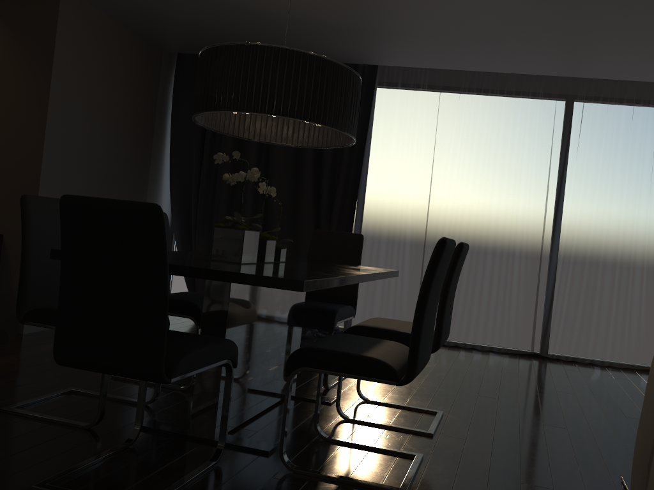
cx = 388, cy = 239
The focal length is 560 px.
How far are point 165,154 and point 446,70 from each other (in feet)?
9.46

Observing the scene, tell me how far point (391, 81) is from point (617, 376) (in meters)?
3.39

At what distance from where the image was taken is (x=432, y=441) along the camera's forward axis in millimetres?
2683

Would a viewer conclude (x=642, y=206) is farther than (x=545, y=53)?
Yes

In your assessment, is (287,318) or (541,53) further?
(541,53)

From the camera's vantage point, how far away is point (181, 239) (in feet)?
18.4

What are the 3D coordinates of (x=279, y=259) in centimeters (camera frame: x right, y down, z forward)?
(-57, 10, 292)

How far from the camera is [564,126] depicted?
526cm

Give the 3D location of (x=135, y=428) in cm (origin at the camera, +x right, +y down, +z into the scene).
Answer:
(-104, 77, 229)

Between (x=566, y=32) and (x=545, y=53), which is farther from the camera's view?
(x=545, y=53)

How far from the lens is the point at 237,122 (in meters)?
2.71

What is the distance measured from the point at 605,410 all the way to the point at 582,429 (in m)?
0.55

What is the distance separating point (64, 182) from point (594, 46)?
4.06 metres

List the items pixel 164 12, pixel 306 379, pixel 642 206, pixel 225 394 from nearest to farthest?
pixel 225 394
pixel 306 379
pixel 164 12
pixel 642 206

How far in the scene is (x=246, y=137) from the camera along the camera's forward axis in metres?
3.12

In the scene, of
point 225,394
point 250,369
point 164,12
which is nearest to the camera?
point 225,394

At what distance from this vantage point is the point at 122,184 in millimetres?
4938

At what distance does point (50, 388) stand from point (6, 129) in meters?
2.24

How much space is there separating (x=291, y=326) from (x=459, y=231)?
8.79 feet

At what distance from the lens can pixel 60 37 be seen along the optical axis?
13.3 ft

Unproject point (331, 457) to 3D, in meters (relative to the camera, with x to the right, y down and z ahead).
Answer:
(-0.24, 0.91, 2.36)

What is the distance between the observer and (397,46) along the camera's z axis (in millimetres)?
4518

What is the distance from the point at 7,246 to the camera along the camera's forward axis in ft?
13.2
